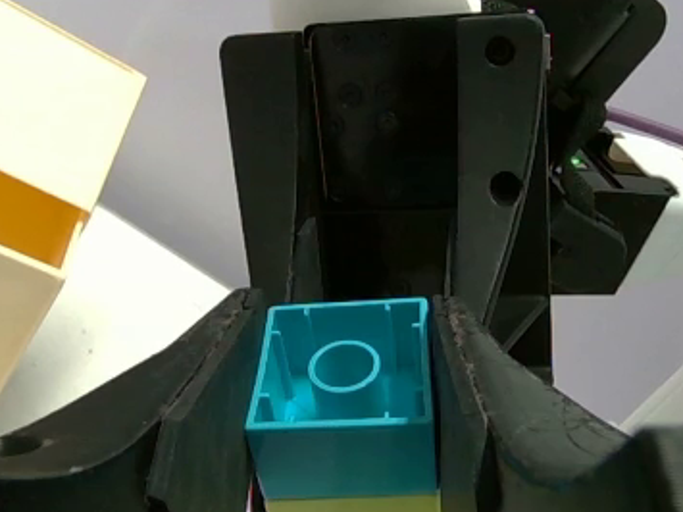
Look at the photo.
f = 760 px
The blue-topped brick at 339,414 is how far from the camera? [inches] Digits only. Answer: 5
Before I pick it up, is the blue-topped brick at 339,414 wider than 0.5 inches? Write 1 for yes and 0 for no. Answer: 1
